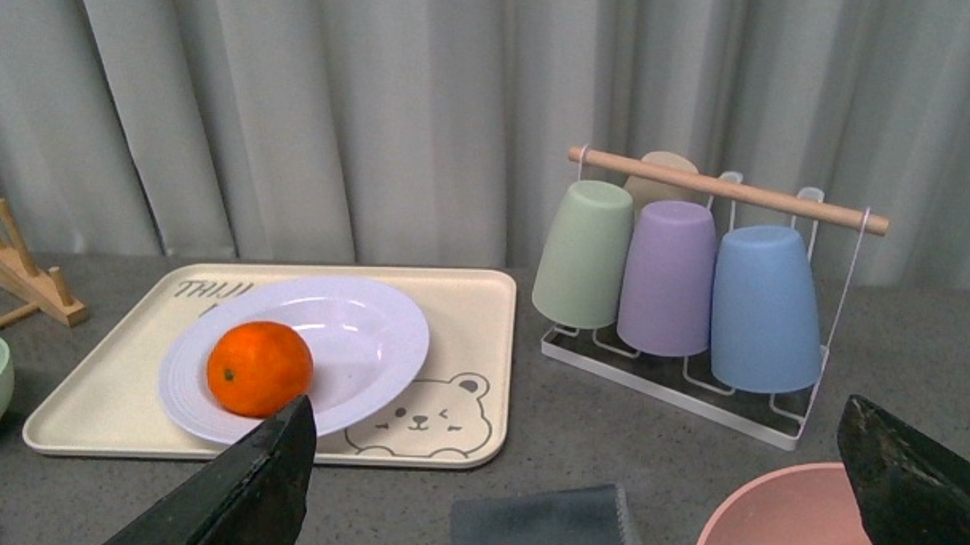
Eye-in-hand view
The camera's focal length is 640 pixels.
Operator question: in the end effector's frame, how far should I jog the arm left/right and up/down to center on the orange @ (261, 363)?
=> Left: 7.7 in; down: 9.0 in.
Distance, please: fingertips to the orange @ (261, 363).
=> About 16.7 in.
